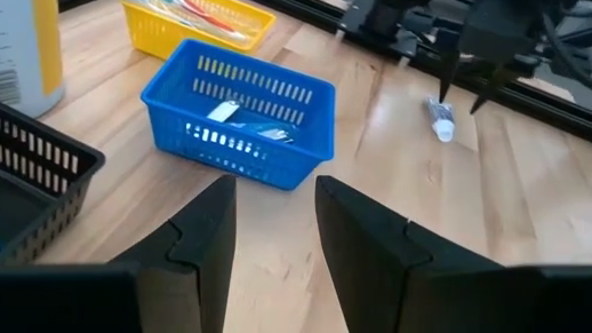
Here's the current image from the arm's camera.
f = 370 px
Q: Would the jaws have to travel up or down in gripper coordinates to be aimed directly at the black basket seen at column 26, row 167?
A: Down.
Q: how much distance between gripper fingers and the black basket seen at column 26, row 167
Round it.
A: 0.22 metres.
